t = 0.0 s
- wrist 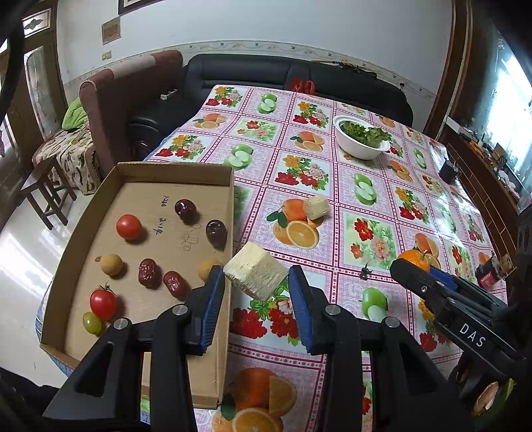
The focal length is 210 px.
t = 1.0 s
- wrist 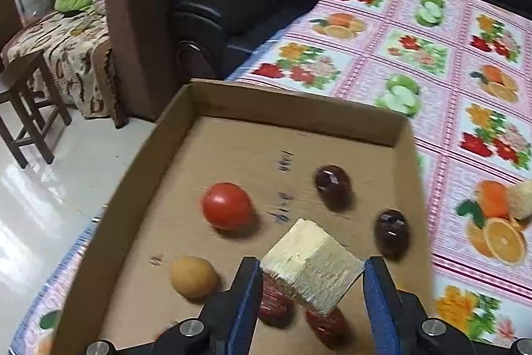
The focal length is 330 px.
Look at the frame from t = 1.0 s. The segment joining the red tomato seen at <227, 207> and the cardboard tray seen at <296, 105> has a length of 12.1 centimeters.
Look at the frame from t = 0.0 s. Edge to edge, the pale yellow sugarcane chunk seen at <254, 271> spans 3.1 centimeters.
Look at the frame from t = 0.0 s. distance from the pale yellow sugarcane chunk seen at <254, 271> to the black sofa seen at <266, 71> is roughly 155.3 centimeters
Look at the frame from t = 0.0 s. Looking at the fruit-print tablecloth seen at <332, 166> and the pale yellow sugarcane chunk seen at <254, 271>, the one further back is the fruit-print tablecloth.
